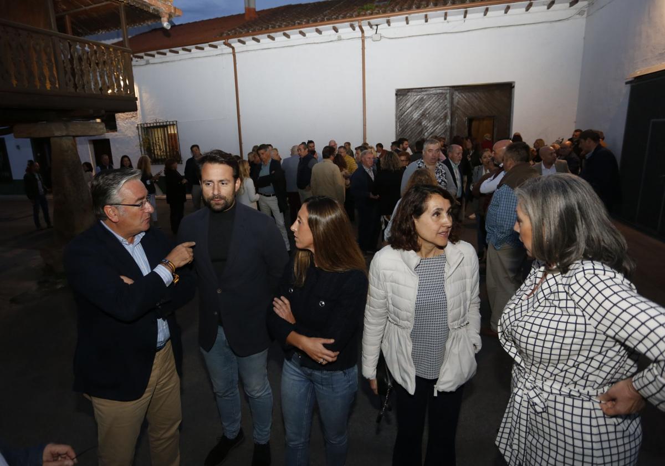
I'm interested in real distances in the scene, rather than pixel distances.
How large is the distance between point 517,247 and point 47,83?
7.38 meters

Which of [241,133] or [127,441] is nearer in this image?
[127,441]

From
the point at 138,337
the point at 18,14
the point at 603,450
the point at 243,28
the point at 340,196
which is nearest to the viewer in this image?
the point at 603,450

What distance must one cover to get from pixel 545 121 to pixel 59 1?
12909 mm

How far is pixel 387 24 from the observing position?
502 inches

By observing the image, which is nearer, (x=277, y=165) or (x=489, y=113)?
(x=277, y=165)

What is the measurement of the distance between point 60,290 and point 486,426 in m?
6.71

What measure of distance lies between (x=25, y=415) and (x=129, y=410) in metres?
2.17

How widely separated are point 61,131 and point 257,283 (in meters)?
6.83

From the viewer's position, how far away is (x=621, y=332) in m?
1.31

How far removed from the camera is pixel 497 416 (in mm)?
3221

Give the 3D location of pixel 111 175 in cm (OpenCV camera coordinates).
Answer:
(-116, -30, 211)

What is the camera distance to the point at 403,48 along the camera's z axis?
1287 cm

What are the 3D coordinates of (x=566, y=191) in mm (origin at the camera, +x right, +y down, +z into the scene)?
(876, -157, 1500)

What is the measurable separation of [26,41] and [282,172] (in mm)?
4474

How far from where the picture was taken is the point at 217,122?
15453 mm

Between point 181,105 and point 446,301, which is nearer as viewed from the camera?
point 446,301

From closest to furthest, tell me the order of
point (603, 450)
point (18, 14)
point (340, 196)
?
point (603, 450)
point (340, 196)
point (18, 14)

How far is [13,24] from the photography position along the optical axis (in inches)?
230

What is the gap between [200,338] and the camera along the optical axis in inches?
105

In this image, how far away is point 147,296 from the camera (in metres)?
1.95

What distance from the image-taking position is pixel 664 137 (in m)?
7.49

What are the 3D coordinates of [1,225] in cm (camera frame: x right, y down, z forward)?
(-1026, -23, 1242)
